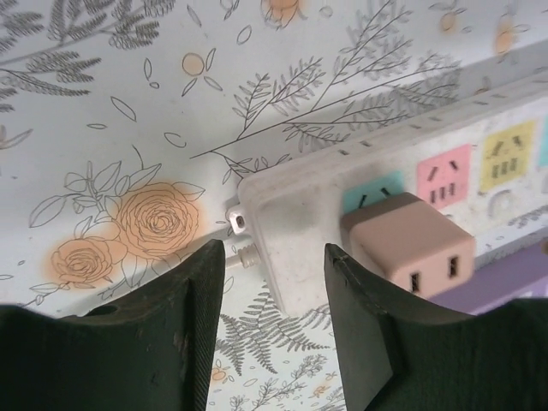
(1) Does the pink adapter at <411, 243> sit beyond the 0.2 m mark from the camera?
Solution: No.
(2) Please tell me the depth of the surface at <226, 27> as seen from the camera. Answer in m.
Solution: 0.142 m.
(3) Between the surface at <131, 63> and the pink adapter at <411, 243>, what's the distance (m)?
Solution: 0.136 m.
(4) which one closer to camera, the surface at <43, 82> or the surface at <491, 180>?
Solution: The surface at <43, 82>.
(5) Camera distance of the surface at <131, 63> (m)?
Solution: 0.137 m.
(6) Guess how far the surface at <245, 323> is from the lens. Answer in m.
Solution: 0.217 m.
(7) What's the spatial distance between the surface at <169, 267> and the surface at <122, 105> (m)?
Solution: 0.087 m.
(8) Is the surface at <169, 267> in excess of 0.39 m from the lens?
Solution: No.
